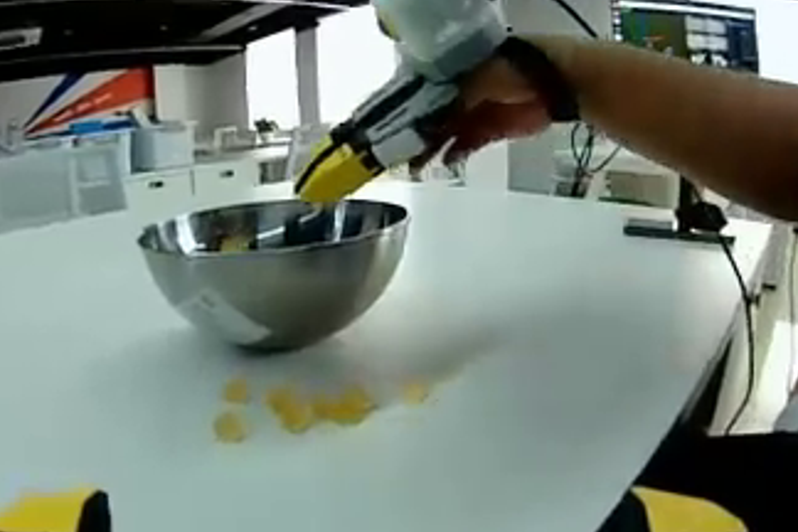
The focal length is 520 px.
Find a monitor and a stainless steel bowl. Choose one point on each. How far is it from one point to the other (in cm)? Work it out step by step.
Monitor: pixel (708, 33), depth ≈ 85.7 cm
Stainless steel bowl: pixel (277, 277), depth ≈ 29.8 cm
Difference across the image ≈ 90.3 cm
Depth difference = 85.7 - 29.8 = 55.9 cm
Distance = √(difference across the image² + depth difference²) = √(90.3² + 55.9²) = 106.2 cm
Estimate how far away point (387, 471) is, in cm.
23.3
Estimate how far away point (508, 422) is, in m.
0.264
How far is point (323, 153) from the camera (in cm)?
39.8
